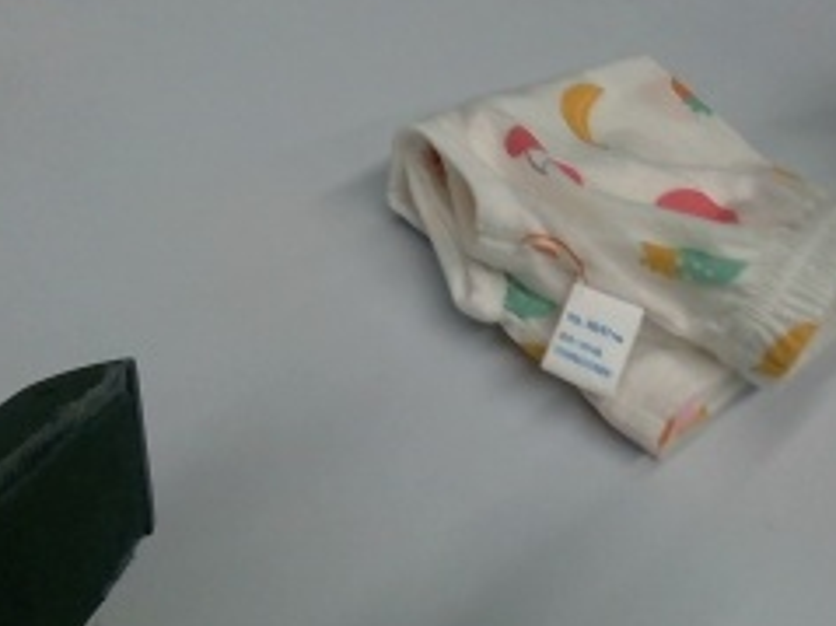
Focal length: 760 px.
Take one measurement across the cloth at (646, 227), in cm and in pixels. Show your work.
Real span: about 13.0 cm
Edges: (480, 101), (811, 354)
Span in the image = sqrt((811 - 480)^2 + (354 - 101)^2) = 417 px
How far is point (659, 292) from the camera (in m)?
0.212
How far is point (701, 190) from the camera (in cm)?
26.7
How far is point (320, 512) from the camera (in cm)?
17.8
